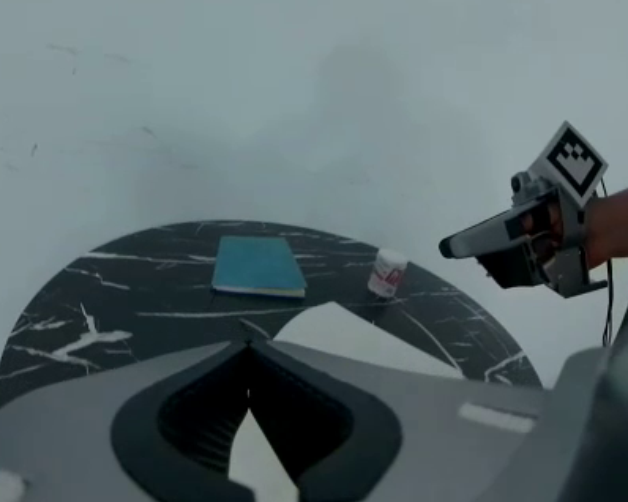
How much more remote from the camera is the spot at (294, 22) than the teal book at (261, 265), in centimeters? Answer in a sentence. The depth gap between the teal book at (261, 265) and the farther spot at (294, 22) is 14.9 centimetres.
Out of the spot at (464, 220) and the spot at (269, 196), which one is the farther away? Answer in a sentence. Of the spot at (464, 220) and the spot at (269, 196), the camera is farther from the spot at (269, 196).
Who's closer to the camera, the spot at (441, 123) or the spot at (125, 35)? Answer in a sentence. Looking at the spot at (441, 123) and the spot at (125, 35), what sits nearer the lens is the spot at (125, 35).
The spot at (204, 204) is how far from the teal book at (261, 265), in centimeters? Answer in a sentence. The direct distance between the teal book at (261, 265) and the spot at (204, 204) works out to 36.9 centimetres.
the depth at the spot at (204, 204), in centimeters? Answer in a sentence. From the viewpoint of this photo, the spot at (204, 204) is 65.8 centimetres away.
